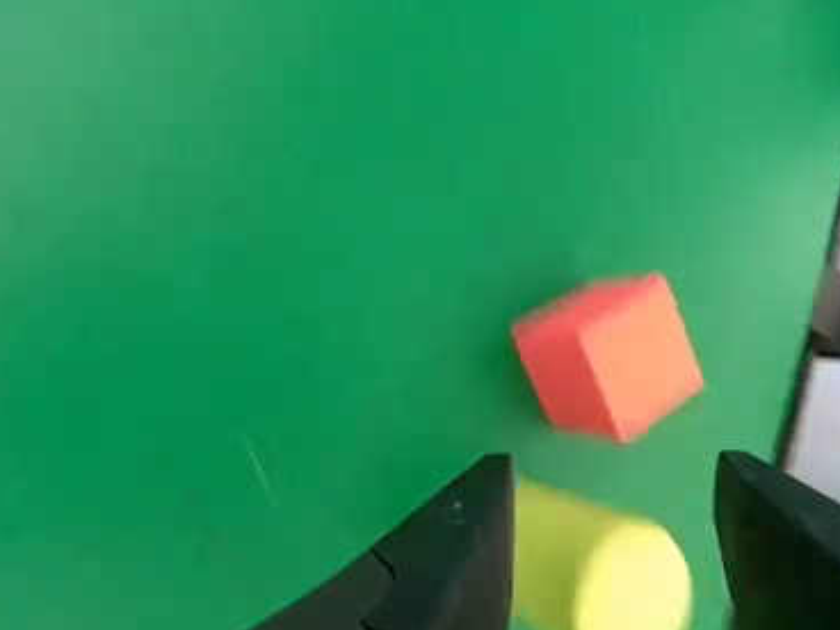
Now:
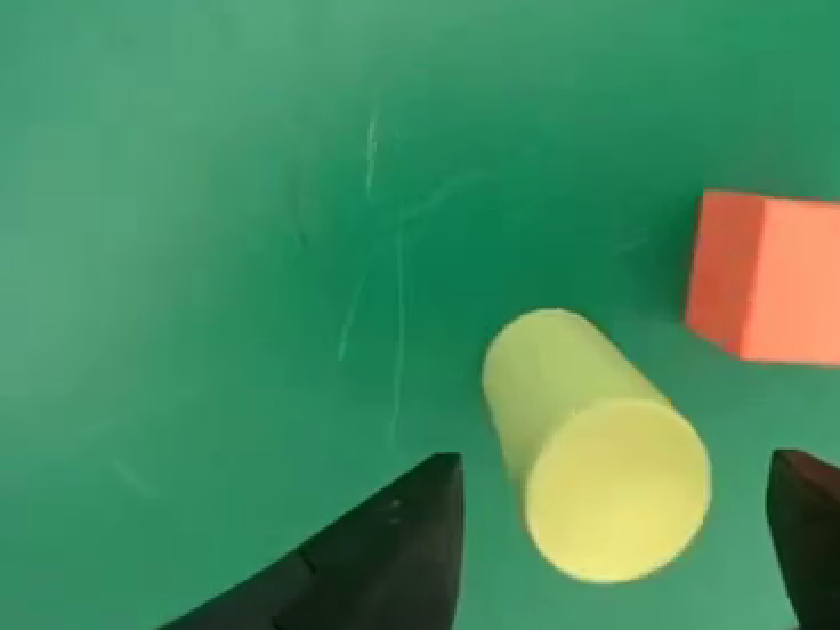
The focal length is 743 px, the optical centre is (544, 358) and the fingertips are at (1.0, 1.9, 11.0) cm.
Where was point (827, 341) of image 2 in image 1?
[665, 388]
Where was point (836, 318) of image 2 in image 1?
[661, 366]
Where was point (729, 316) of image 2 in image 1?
[591, 410]
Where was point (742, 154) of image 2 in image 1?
[519, 282]
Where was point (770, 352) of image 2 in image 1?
[634, 422]
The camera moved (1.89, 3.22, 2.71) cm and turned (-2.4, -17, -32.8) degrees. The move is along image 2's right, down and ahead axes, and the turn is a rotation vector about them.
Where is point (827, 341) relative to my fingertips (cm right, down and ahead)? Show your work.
In image 1: (665, 388)
Lens distortion: small
Corrected for the turn = (665, 388) rotated by (2.4, 17, 32.8) degrees = (865, 491)
Parallax in y = 491 - 341 = 150 px
Pixels from centre = 491 - 358 = 133 px
Depth = (focal length · move down - pixels from centre · move ahead) / parallax = (743 · 3.22 - 133 · 2.71) / 150 = (2392.46 - 360.43) / 150 = 2032.03 / 150 = 13.5 cm
Right of the camera = (x - centre x) · depth / focal length = (827 - 544) · 13.5 / 743 = 5.1 cm
Down from the camera = (y - centre y) · depth / focal length = (341 - 358) · 13.5 / 743 = -0.3 cm
From the fingertips = (right, down, depth) - fingertips = (5.1, -0.3, 13.5) - (1.0, 1.9, 11.0) = (4.1, -2.2, 2.5) cm
Between the fingers? no
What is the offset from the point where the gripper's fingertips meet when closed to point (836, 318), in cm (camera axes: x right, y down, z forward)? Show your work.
In image 1: (661, 366)
Lens distortion: small
Corrected for the turn = (661, 366) rotated by (2.4, 17, 32.8) degrees = (875, 469)
Parallax in y = 469 - 318 = 151 px
Pixels from centre = 469 - 358 = 111 px
Depth = (focal length · move down - pixels from centre · move ahead) / parallax = (743 · 3.22 - 111 · 2.71) / 151 = (2392.46 - 300.81) / 151 = 2091.65 / 151 = 13.9 cm
Right of the camera = (x - centre x) · depth / focal length = (836 - 544) · 13.9 / 743 = 5.5 cm
Down from the camera = (y - centre y) · depth / focal length = (318 - 358) · 13.9 / 743 = -0.7 cm
From the fingertips = (right, down, depth) - fingertips = (5.5, -0.7, 13.9) - (1.0, 1.9, 11.0) = (4.5, -2.6, 2.9) cm
Between the fingers? no
